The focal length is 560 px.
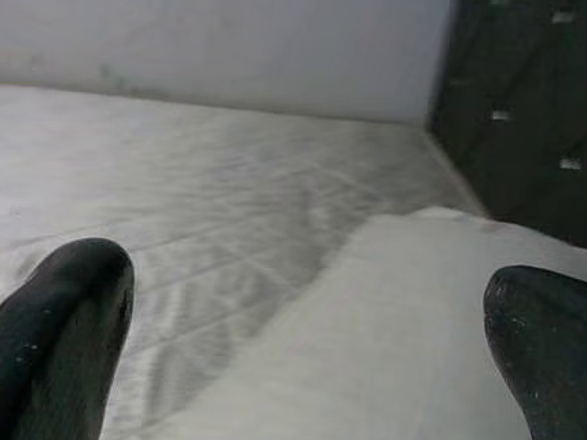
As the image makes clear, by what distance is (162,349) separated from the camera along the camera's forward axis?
616mm

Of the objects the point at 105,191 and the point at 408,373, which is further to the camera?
the point at 105,191

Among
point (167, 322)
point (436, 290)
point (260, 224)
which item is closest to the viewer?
point (436, 290)

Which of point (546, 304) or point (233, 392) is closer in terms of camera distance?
point (546, 304)

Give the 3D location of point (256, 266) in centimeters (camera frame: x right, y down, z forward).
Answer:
(-5.4, 6.6, 79.3)

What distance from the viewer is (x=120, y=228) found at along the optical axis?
0.842m

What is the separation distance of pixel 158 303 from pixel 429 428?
0.423 m

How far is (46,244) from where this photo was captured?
78.0cm

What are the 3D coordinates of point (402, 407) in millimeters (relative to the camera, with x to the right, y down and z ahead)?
(72, 125, 370)

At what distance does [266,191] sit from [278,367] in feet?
2.010

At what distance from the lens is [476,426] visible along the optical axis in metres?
0.358

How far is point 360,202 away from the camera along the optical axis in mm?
1018

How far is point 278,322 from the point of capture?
514 millimetres

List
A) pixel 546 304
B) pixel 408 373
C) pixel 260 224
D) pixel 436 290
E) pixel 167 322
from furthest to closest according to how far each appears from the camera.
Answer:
pixel 260 224, pixel 167 322, pixel 436 290, pixel 408 373, pixel 546 304

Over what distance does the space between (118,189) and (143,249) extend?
8.09 inches

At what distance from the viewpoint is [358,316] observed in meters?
0.473

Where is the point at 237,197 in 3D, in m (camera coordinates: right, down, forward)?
(-0.100, -0.038, 0.979)

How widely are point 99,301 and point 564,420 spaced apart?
0.232 feet

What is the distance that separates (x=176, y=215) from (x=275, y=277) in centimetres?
22.2

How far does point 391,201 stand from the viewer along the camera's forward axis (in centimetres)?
103.8

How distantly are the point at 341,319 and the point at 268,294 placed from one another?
0.883 feet

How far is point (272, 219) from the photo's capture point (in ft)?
3.037

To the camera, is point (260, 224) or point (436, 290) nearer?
point (436, 290)
